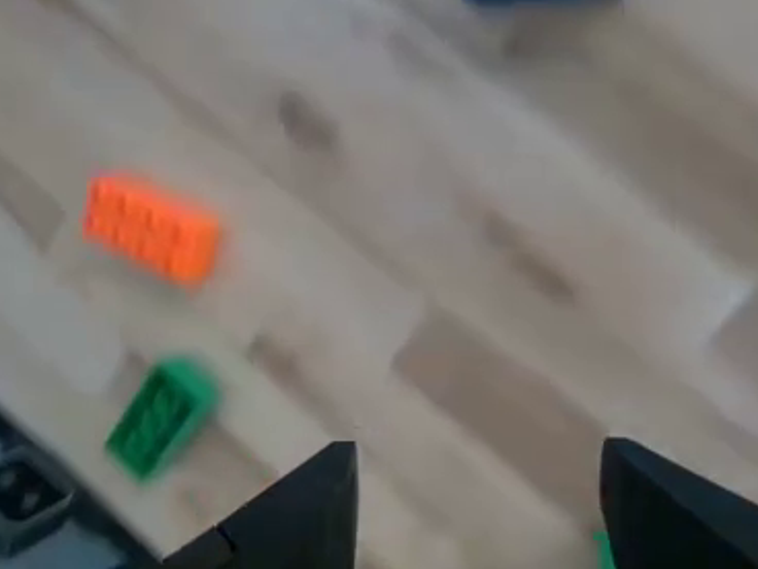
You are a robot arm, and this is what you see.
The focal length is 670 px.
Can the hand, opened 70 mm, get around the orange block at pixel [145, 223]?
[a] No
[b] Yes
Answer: b
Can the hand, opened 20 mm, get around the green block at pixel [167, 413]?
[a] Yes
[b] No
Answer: b
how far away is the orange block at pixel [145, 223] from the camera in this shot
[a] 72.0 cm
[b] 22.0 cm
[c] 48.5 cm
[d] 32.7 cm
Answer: d
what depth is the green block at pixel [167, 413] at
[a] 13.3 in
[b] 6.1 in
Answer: a
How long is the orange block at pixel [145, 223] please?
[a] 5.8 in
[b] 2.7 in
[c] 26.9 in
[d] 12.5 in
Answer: b
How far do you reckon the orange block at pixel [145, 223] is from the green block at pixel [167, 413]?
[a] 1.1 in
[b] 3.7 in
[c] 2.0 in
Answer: b
